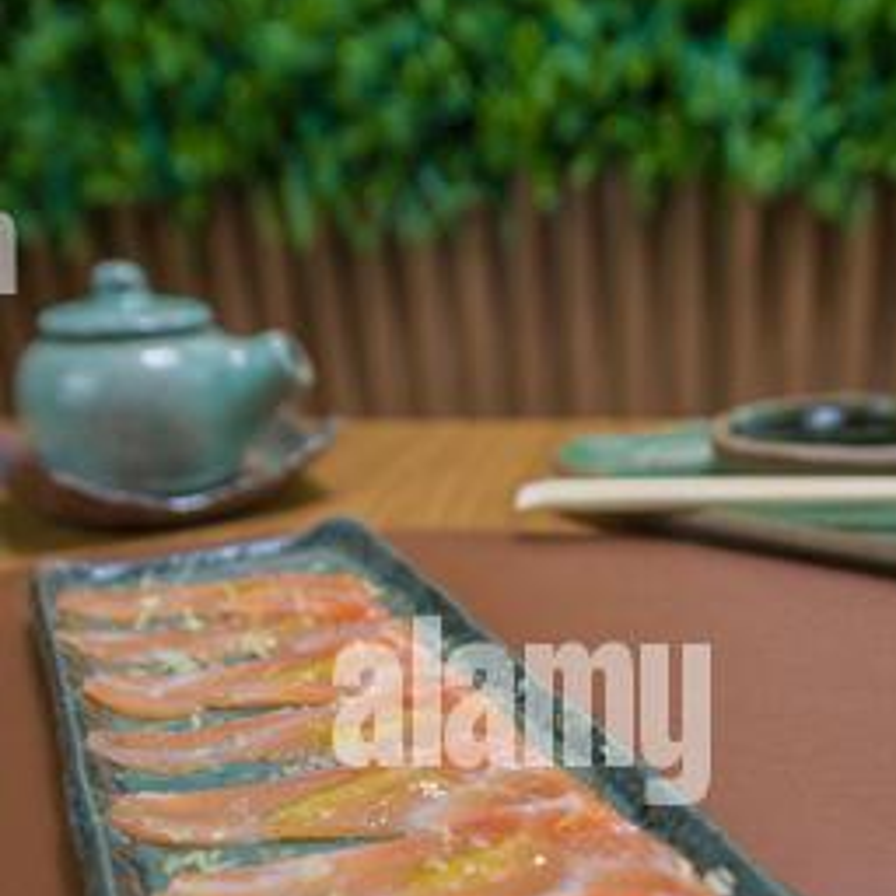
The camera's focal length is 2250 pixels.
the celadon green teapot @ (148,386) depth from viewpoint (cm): 77.3
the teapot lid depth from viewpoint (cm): 78.1
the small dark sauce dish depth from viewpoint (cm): 78.3
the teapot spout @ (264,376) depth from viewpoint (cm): 79.5
